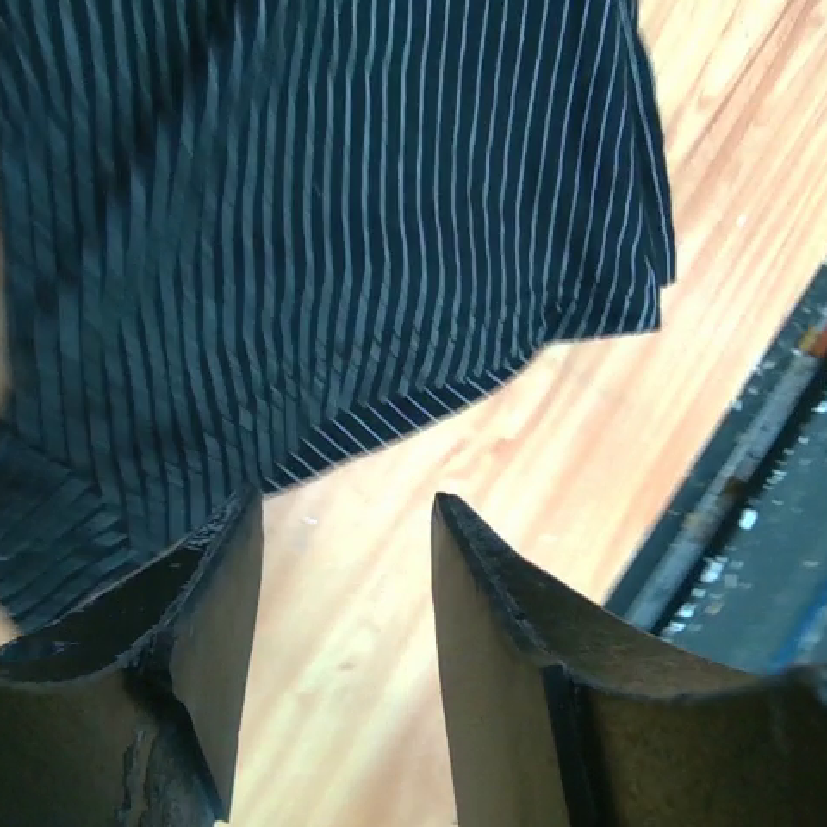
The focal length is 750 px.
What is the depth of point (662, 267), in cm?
21.6
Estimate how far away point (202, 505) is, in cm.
18.5
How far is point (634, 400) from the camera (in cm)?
24.4
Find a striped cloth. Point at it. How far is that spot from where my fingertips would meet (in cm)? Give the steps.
Where the fingertips would meet: at (345, 508), depth ≈ 14.9 cm
Striped cloth: at (331, 190), depth ≈ 18.4 cm
Forward = object depth − fingertip depth = 18.4 − 14.9 = 3.5 cm
Right of the fingertips ≈ -0.4 cm
Down from the fingertips ≈ -7.4 cm
Distance = √(forward² + right² + down²) = √(3.5² + (-0.4)² + (-7.4)²) = 8.2 cm
